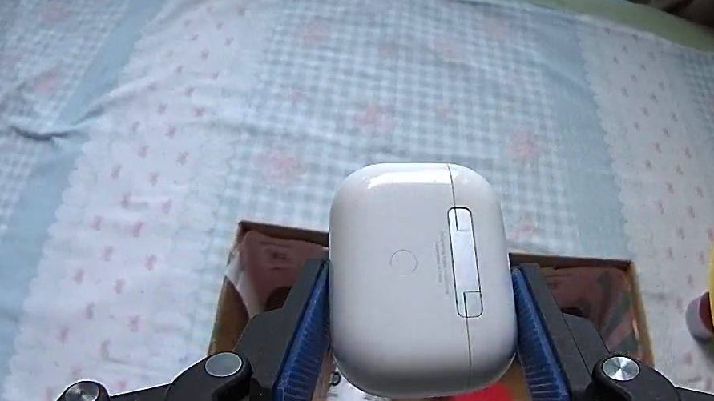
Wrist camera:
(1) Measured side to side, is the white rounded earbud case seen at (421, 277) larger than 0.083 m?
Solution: No.
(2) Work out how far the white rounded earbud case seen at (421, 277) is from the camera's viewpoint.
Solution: 4.0 in.
